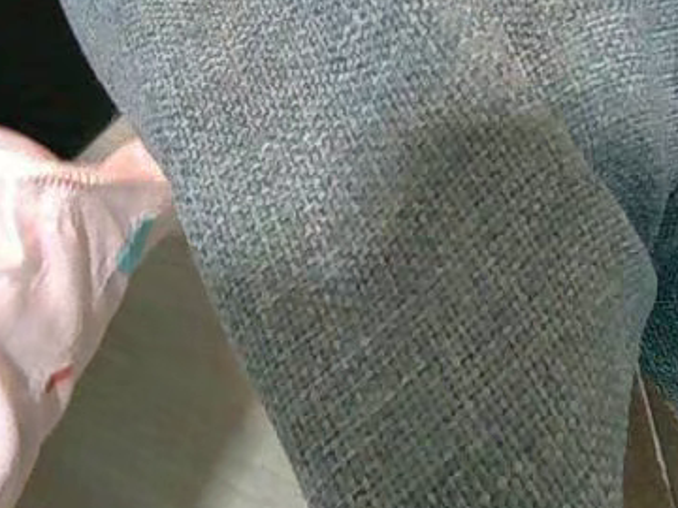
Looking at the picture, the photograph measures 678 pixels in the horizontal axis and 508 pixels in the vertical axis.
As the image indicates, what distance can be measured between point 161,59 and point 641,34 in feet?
0.174

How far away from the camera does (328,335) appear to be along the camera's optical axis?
65mm

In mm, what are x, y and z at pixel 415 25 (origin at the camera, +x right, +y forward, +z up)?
(7, 74, 22)

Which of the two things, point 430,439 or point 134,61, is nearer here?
point 430,439

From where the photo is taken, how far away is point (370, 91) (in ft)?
0.239

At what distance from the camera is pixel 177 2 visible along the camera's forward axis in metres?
0.087

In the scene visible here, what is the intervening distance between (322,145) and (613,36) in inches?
1.43

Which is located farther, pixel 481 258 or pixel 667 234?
pixel 667 234

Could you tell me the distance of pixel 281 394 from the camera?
64 mm

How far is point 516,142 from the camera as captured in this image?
0.229 feet

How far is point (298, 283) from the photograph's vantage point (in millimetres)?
68

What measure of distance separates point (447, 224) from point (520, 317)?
10 mm

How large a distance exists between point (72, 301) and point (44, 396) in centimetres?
4.8

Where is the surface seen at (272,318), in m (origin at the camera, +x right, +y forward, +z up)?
(-0.005, 0.067, -0.005)

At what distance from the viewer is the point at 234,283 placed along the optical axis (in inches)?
2.72

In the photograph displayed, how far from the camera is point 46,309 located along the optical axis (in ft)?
1.320

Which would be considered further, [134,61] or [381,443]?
[134,61]

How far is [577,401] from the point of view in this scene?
0.062m

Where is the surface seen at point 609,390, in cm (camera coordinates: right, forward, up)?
(2.3, 6.3, -1.2)
